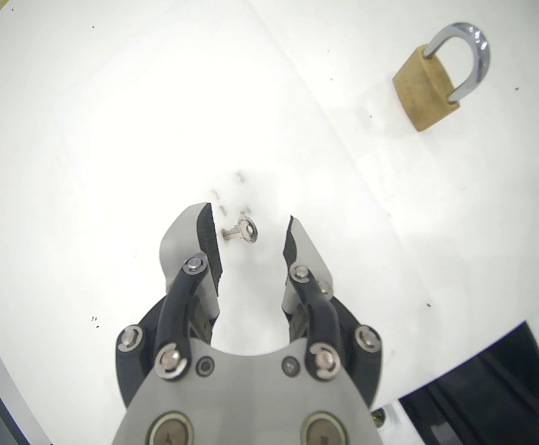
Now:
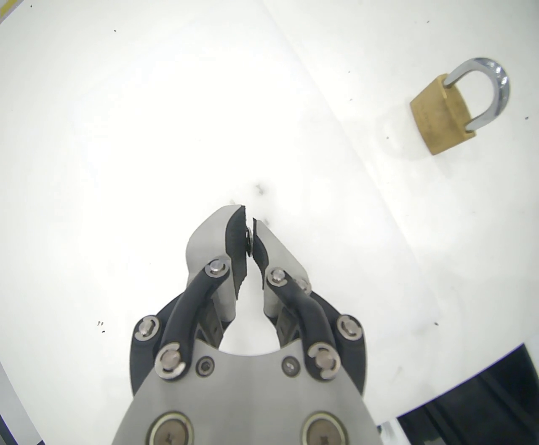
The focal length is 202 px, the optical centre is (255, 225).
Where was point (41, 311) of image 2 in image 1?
[39, 310]
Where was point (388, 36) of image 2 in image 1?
[367, 12]
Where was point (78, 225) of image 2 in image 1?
[67, 224]
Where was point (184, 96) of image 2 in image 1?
[162, 87]
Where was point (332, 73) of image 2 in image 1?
[311, 53]
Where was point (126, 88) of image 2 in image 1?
[105, 84]
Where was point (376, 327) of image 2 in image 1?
[367, 311]
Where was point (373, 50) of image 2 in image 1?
[352, 27]
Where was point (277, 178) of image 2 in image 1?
[259, 164]
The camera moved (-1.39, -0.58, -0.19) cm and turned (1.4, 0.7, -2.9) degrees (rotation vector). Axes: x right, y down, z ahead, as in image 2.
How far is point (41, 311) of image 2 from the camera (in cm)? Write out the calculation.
Same point in image 1: (39, 310)
Lens distortion: too large to triangulate
Depth ≈ 19.0 cm
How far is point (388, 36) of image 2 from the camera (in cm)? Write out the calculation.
Same point in image 1: (367, 12)
Lens distortion: too large to triangulate
Depth ≈ 14.9 cm
